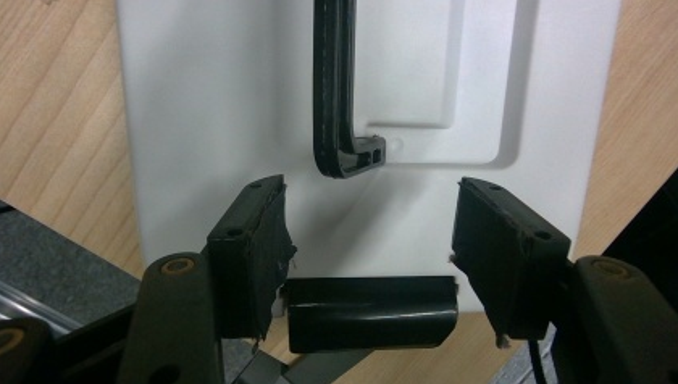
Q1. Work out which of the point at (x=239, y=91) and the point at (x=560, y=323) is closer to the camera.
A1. the point at (x=560, y=323)

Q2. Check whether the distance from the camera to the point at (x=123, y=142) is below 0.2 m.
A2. yep

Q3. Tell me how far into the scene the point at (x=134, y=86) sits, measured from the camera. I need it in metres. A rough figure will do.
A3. 0.12 m

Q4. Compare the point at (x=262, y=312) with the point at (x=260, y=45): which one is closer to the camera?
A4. the point at (x=262, y=312)

